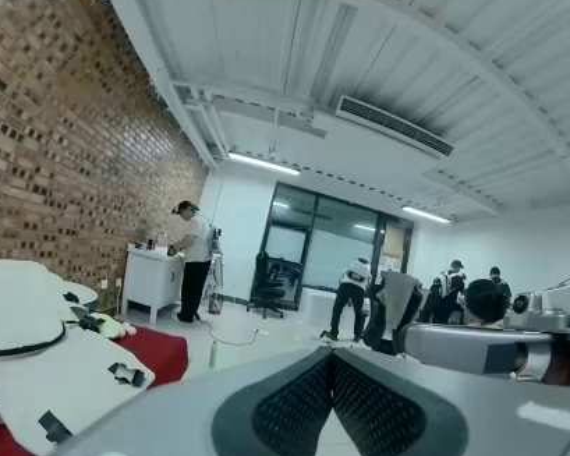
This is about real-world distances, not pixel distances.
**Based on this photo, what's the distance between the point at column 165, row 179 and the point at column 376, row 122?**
2.55 metres

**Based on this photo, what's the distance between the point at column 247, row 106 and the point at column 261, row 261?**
2.46 metres

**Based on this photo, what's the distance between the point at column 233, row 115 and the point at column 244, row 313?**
2.83 metres

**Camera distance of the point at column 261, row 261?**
3.79 metres

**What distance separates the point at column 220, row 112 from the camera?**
2.73 metres

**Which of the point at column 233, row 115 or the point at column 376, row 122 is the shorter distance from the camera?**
the point at column 376, row 122

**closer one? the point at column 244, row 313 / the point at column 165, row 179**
the point at column 165, row 179

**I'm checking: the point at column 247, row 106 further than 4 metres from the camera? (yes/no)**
no

